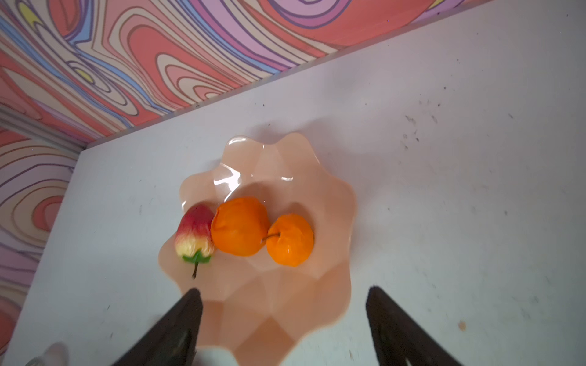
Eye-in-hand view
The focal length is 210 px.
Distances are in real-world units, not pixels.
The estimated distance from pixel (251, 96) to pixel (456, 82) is 329 millimetres.
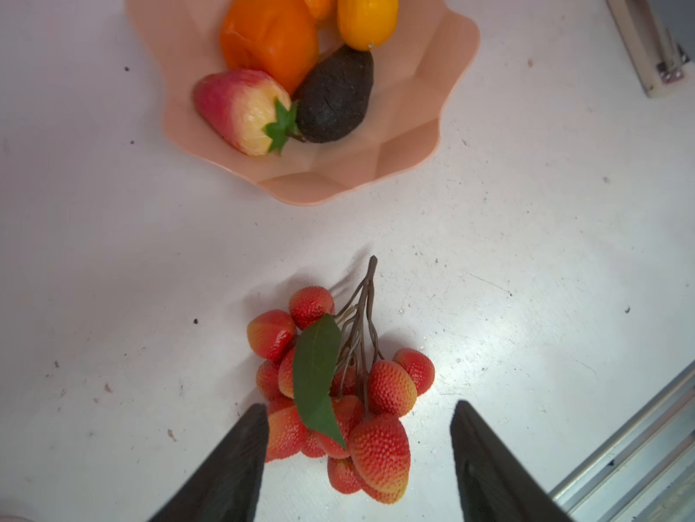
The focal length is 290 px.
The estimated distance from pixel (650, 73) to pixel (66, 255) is 581 millimetres.
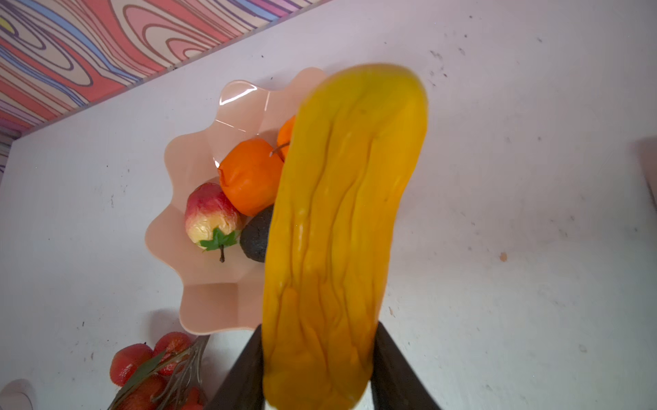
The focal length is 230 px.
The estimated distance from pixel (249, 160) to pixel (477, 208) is 226 millimetres.
